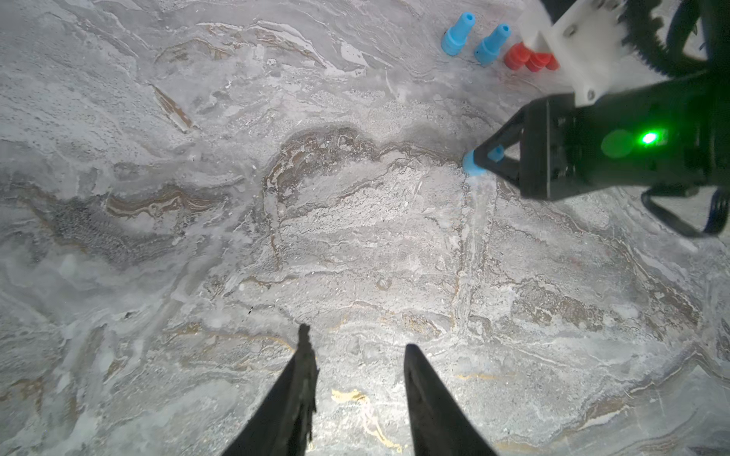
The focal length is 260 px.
To be in line with the blue cap @ (487, 49), the fingertips should slide 157 mm to the right.
The TCP, moving up or down in the tool frame to center on the blue cap @ (487, 49), needs to go 115 mm up.
